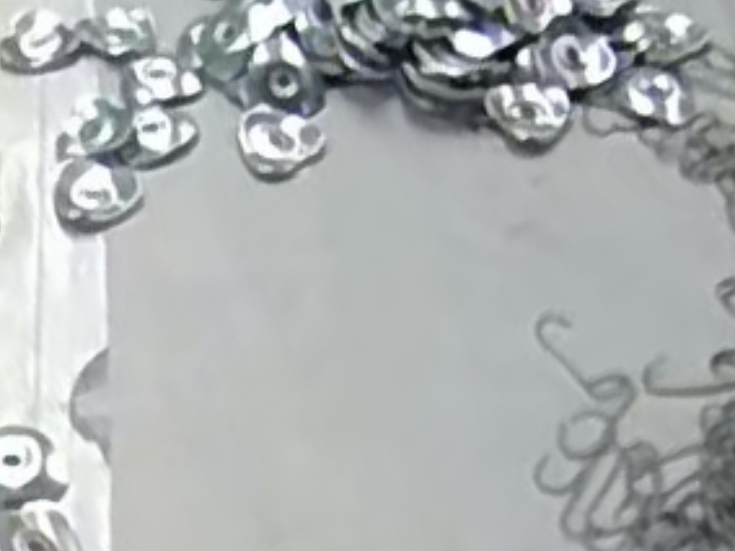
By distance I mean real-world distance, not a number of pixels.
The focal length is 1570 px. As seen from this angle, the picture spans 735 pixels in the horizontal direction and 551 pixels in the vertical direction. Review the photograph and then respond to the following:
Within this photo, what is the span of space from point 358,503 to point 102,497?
9.0 cm

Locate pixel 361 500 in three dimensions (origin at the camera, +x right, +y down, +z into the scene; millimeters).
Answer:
(-3, 79, 554)

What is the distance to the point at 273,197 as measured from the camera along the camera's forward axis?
65.0 cm

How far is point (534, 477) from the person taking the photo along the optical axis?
57.1 centimetres

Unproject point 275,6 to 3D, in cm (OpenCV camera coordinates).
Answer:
(-4.2, -12.1, 70.9)

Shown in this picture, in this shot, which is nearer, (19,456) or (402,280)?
(19,456)

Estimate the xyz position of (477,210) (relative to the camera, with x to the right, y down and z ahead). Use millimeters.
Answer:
(44, -26, 657)

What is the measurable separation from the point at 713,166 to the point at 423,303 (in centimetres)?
15.4

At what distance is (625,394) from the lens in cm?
59.8

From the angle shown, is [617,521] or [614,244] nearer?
[617,521]

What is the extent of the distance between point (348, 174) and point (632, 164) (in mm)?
122

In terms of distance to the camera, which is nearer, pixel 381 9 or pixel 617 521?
pixel 617 521

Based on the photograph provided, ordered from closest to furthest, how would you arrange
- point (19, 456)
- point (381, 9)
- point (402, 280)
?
1. point (19, 456)
2. point (402, 280)
3. point (381, 9)

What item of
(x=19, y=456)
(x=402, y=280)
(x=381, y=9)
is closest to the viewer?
(x=19, y=456)

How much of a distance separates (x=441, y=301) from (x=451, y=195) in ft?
0.200

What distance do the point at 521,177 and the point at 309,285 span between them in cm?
11.5

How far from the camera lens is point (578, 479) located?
57.2cm

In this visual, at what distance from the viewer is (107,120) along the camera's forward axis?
66.0cm

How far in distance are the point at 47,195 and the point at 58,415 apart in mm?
114

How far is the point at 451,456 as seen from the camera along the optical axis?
57.2 cm

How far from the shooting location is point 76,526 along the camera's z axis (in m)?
0.536

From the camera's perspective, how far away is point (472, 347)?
605 millimetres

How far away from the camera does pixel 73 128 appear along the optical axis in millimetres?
660
